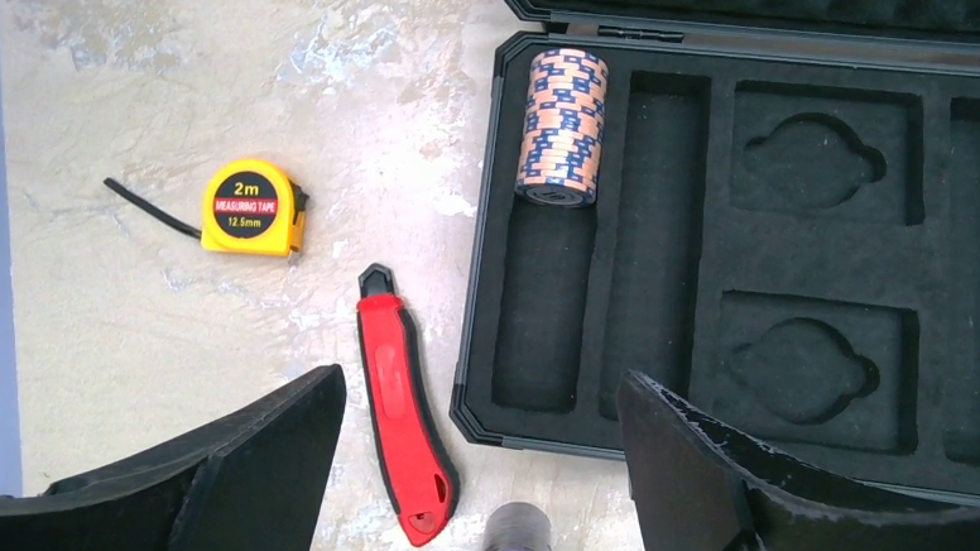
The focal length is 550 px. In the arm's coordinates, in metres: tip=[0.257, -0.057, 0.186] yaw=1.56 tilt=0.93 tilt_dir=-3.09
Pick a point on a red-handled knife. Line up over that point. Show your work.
Red-handled knife: at (419, 475)
Going straight down, the gripper lands at: (511, 360)
Error right in the picture ≈ -0.053 m
Error up in the picture ≈ -0.067 m
Picture right, in the arm's axes = (cos(yaw), sin(yaw)) = (cos(1.56), sin(1.56)) = (0.011, 1.000)
Picture up, in the arm's axes = (-sin(yaw), cos(yaw)) = (-1.000, 0.011)
Move = error right · picture right + error up · picture up = -0.053 · (0.011, 1.000) + (-0.067) · (-1.000, 0.011) = (0.066, -0.054) m
Target = tip + move = (0.257, -0.057) + (0.066, -0.054) = (0.323, -0.111) m
Distance to move = √(0.066² + (-0.054)²) = 0.085 m
Lined up before the move (within 0.02 m)? 0.085 ≥ 0.02, so no
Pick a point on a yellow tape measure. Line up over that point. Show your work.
Yellow tape measure: at (253, 200)
Going straight down, the gripper lands at: (511, 360)
Error right in the picture ≈ -0.154 m
Error up in the picture ≈ 0.090 m
Picture right, in the arm's axes = (cos(yaw), sin(yaw)) = (cos(1.56), sin(1.56)) = (0.011, 1.000)
Picture up, in the arm's axes = (-sin(yaw), cos(yaw)) = (-1.000, 0.011)
Move = error right · picture right + error up · picture up = -0.154 · (0.011, 1.000) + 0.090 · (-1.000, 0.011) = (-0.092, -0.153) m
Target = tip + move = (0.257, -0.057) + (-0.092, -0.153) = (0.165, -0.210) m
Distance to move = √((-0.092)² + (-0.153)²) = 0.179 m
Lined up before the move (within 0.02 m)? 0.179 ≥ 0.02, so no
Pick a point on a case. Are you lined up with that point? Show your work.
Case: at (792, 267)
Going straight down, the gripper lands at: (511, 360)
Error right in the picture ≈ 0.137 m
Error up in the picture ≈ 0.045 m
Picture right, in the arm's axes = (cos(yaw), sin(yaw)) = (cos(1.56), sin(1.56)) = (0.011, 1.000)
Picture up, in the arm's axes = (-sin(yaw), cos(yaw)) = (-1.000, 0.011)
Move = error right · picture right + error up · picture up = 0.137 · (0.011, 1.000) + 0.045 · (-1.000, 0.011) = (-0.043, 0.137) m
Target = tip + move = (0.257, -0.057) + (-0.043, 0.137) = (0.214, 0.080) m
Distance to move = √((-0.043)² + 0.137²) = 0.144 m
Lined up (within 0.02 m)? 0.144 ≥ 0.02, so no
